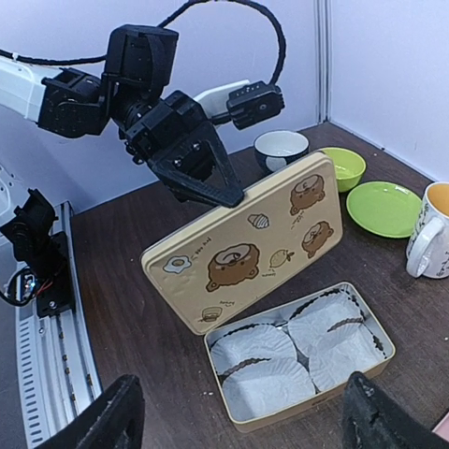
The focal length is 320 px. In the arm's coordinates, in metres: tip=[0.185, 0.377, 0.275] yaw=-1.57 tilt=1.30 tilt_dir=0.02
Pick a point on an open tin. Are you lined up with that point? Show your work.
Open tin: pixel (380, 359)
Going straight down, the gripper lands: below the image
Offset right in the image ~ 0.142 m
Offset up in the image ~ 0.111 m
Image right, in the arm's axes = (cos(yaw), sin(yaw)) = (cos(-1.57), sin(-1.57)) = (0.001, -1.000)
Image up, in the arm's axes = (-sin(yaw), cos(yaw)) = (1.000, 0.001)
Move = offset right * image right + offset up * image up = 0.142 * (0.001, -1.000) + 0.111 * (1.000, 0.001) = (0.111, -0.142) m
New position = tip + move = (0.185, 0.377) + (0.111, -0.142) = (0.296, 0.235) m
Length of the move = sqrt(0.111**2 + (-0.142)**2) = 0.180 m
Lined up (within 0.02 m)? 0.180 >= 0.02, so no
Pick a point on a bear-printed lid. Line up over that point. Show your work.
Bear-printed lid: pixel (245, 247)
Going straight down, the gripper lands: below the image
Offset right in the image ~ -0.003 m
Offset up in the image ~ 0.161 m
Image right, in the arm's axes = (cos(yaw), sin(yaw)) = (cos(-1.57), sin(-1.57)) = (0.001, -1.000)
Image up, in the arm's axes = (-sin(yaw), cos(yaw)) = (1.000, 0.001)
Move = offset right * image right + offset up * image up = -0.003 * (0.001, -1.000) + 0.161 * (1.000, 0.001) = (0.161, 0.003) m
New position = tip + move = (0.185, 0.377) + (0.161, 0.003) = (0.346, 0.380) m
Length of the move = sqrt(0.161**2 + 0.003**2) = 0.161 m
Already lined up (within 0.02 m)? 0.161 >= 0.02, so no
